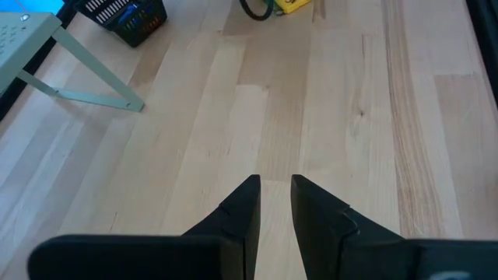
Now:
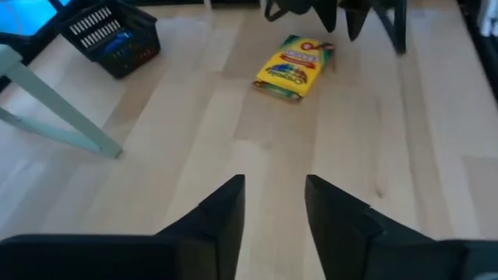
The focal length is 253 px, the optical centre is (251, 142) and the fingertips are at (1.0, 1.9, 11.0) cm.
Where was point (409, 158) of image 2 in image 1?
[389, 82]
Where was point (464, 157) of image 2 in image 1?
[437, 78]
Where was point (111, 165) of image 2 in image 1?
[137, 118]
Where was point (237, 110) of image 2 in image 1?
[239, 61]
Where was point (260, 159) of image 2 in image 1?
[260, 99]
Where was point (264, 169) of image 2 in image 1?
[264, 106]
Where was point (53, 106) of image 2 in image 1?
[92, 67]
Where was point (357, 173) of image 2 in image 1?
[343, 99]
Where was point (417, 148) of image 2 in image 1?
[396, 73]
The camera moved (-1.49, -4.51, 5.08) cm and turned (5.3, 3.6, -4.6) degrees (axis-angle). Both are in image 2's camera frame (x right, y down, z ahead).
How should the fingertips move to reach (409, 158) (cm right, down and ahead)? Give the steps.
In image 1: (389, 82)
Lens distortion: small
Without the rotation = (389, 82) rotated by (-5.3, -3.6, 4.6) degrees = (370, 118)
Disparity in y = 118 - 158 = -40 px
Pixels from centre = 118 - 142 = -24 px
Depth = (focal length * move down - pixels from centre * move ahead) / disparity = (253 * (-4.51) - (-24) * 5.08) / (-40) = (-1141.03 - (-121.92)) / (-40) = -1019.11 / (-40) = 25.5 cm
Right of the camera ~ 16.2 cm
Down from the camera ~ 1.6 cm
From the fingertips = (right, down, depth) - fingertips = (16.2, 1.6, 25.5) - (1.0, 1.9, 11.0) = (15.2, -0.3, 14.5) cm
Between the fingers? no
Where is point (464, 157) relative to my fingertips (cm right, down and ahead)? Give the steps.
In image 1: (437, 78)
Lens distortion: small
Without the rotation = (437, 78) rotated by (-5.3, -3.6, 4.6) degrees = (414, 118)
Disparity in x = 414 - 464 = -50 px
Pixels from centre = 414 - 251 = 163 px
Depth = (focal length * move right - pixels from centre * move ahead) / disparity = (253 * (-1.49) - 163 * 5.08) / (-50) = (-376.97 - 828.04) / (-50) = -1205.01 / (-50) = 24.1 cm
Right of the camera ~ 20.6 cm
Down from the camera ~ 1.4 cm
From the fingertips = (right, down, depth) - fingertips = (20.6, 1.4, 24.1) - (1.0, 1.9, 11.0) = (19.6, -0.5, 13.1) cm
Between the fingers? no
